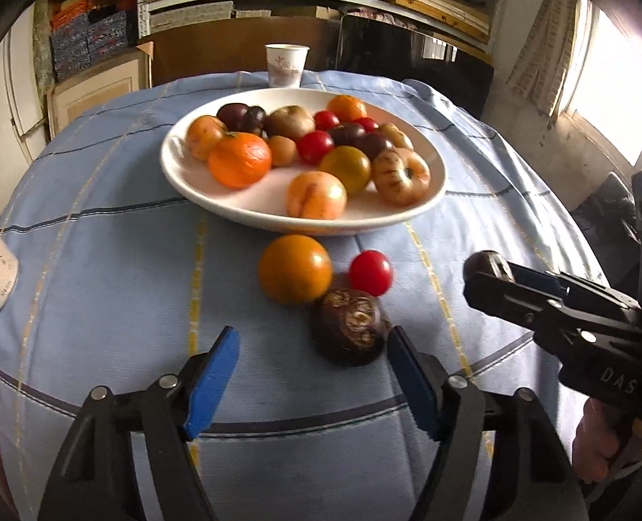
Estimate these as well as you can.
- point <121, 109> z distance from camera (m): 0.32
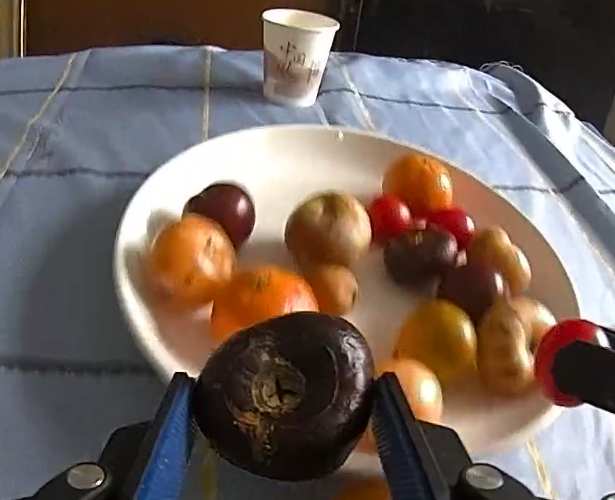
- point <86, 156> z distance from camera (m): 0.34
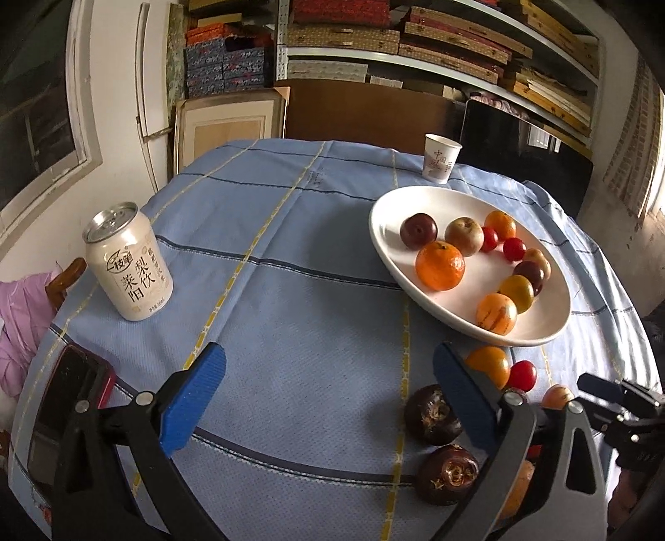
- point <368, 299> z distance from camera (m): 0.22
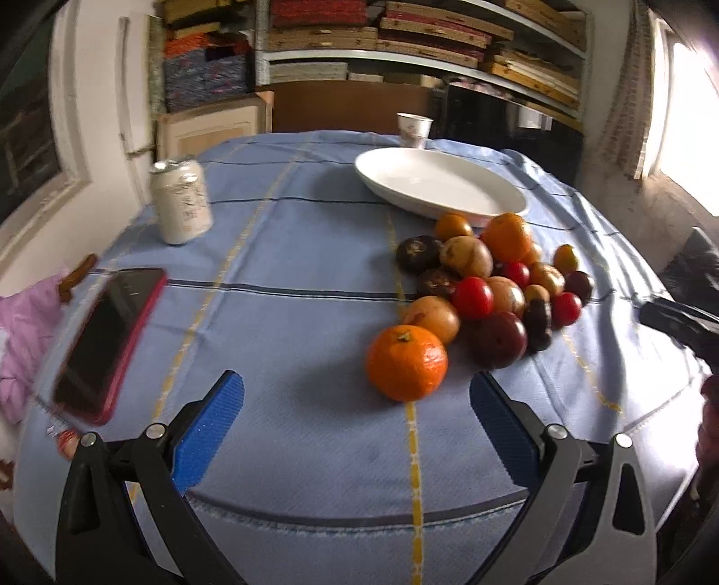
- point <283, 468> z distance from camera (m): 0.12
